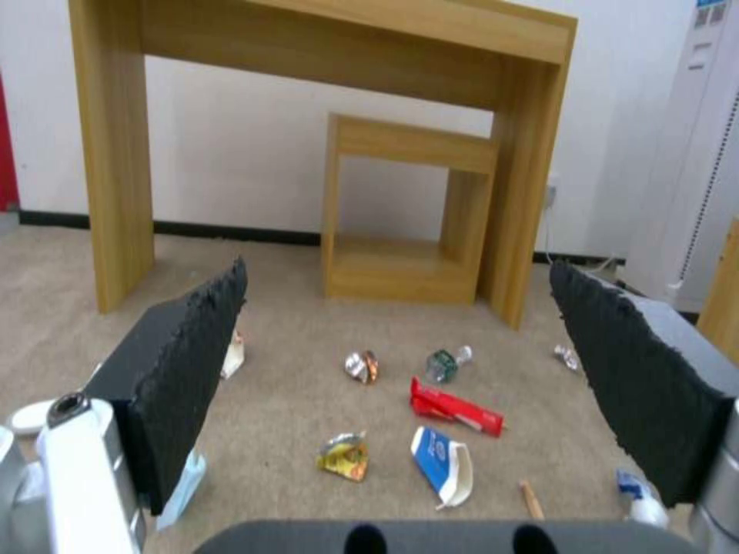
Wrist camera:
Input: Estimate the camera's range to the blue-white carton @ (445, 465).
A) 70 centimetres
B) 43 centimetres
Output: A
Input: The flat red carton @ (454, 407) to pixel (139, 237), how far?
A) 52 centimetres
B) 75 centimetres
C) 109 centimetres
Output: C
Input: Where along the depth axis is the flat red carton @ (454, 407), counting from the camera?
A) 30 centimetres
B) 51 centimetres
C) 85 centimetres
D) 143 centimetres
Output: C
Input: In the actual world, the crushed can @ (362, 365) is how far from pixel (390, 158)?
A) 56 centimetres
B) 98 centimetres
Output: A
Input: Camera distance of the yellow wrapper @ (343, 455)?
A) 70 centimetres
B) 45 centimetres
Output: A
